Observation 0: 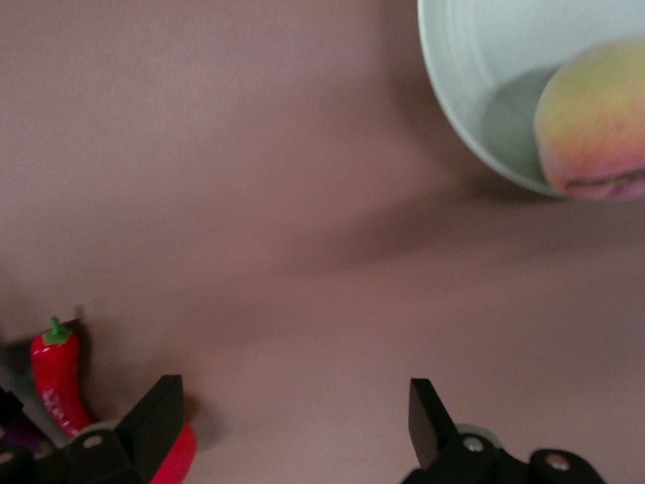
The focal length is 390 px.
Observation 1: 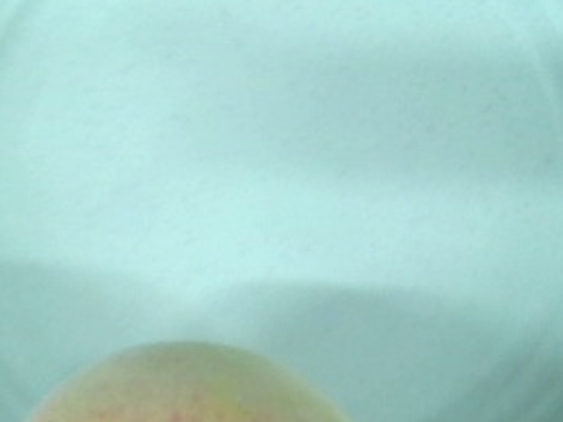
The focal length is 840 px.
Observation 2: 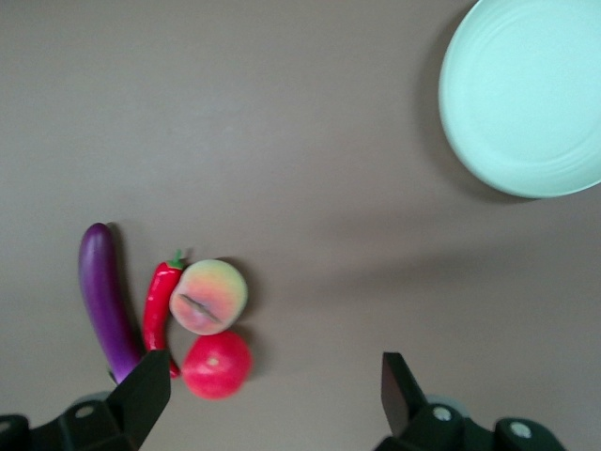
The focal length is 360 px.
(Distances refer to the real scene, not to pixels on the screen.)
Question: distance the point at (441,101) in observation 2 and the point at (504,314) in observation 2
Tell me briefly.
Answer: About 260 millimeters, straight-line.

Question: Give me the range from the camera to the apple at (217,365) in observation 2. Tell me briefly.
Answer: Roughly 394 millimeters.

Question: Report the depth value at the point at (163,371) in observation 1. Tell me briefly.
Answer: 139 millimeters.

